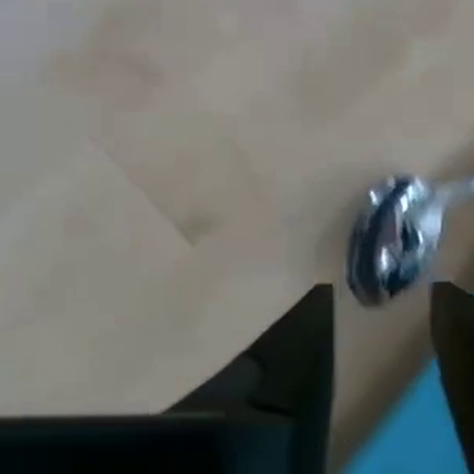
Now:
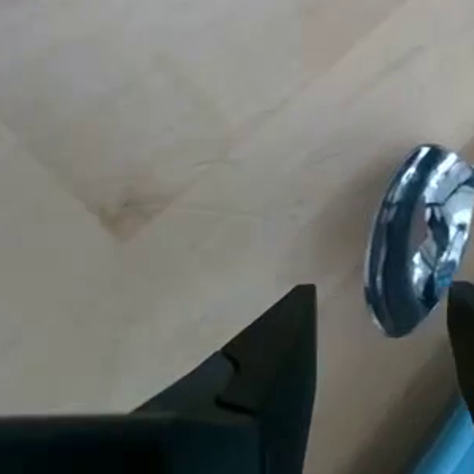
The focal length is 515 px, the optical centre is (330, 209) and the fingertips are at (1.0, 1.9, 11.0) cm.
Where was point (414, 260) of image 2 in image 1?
[382, 255]
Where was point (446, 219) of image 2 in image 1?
[414, 227]
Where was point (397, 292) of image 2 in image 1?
[368, 277]
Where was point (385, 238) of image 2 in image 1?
[360, 241]
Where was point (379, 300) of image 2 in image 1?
[355, 282]
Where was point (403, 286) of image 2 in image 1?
[373, 272]
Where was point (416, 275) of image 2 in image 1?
[384, 265]
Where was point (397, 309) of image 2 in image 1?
[369, 289]
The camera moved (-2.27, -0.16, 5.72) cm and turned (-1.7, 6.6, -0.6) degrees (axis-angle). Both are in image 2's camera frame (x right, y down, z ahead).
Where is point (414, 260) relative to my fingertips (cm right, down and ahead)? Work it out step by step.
Same point in image 1: (382, 255)
Lens distortion: small
Corrected for the turn = (382, 255) rotated by (1.7, -6.6, 0.6) degrees = (322, 240)
Parallax in x = 322 - 414 = -92 px
Pixels from centre = 322 - 330 = -8 px
Depth = (focal length * move right - pixels from centre * move ahead) / parallax = (515 * (-2.27) - (-8) * 5.72) / (-92) = (-1169.05 - (-45.76)) / (-92) = -1123.29 / (-92) = 12.2 cm
Right of the camera = (x - centre x) * depth / focal length = (414 - 330) * 12.2 / 515 = 2.0 cm
Down from the camera = (y - centre y) * depth / focal length = (260 - 209) * 12.2 / 515 = 1.2 cm
Offset = (right, down, depth) - fingertips = (2.0, 1.2, 12.2) - (1.0, 1.9, 11.0) = (1.0, -0.7, 1.2) cm
If I closed now, would that point be between the fingertips? maybe
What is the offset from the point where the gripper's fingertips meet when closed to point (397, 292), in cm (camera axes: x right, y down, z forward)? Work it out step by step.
Same point in image 1: (368, 277)
Lens distortion: small
Corrected for the turn = (368, 277) rotated by (1.7, -6.6, 0.6) degrees = (308, 261)
Parallax in x = 308 - 397 = -89 px
Pixels from centre = 308 - 330 = -22 px
Depth = (focal length * move right - pixels from centre * move ahead) / parallax = (515 * (-2.27) - (-22) * 5.72) / (-89) = (-1169.05 - (-125.84)) / (-89) = -1043.21 / (-89) = 11.7 cm
Right of the camera = (x - centre x) * depth / focal length = (397 - 330) * 11.7 / 515 = 1.5 cm
Down from the camera = (y - centre y) * depth / focal length = (292 - 209) * 11.7 / 515 = 1.9 cm
Offset = (right, down, depth) - fingertips = (1.5, 1.9, 11.7) - (1.0, 1.9, 11.0) = (0.5, 0.0, 0.7) cm
If I closed now, would that point be between the fingertips? maybe
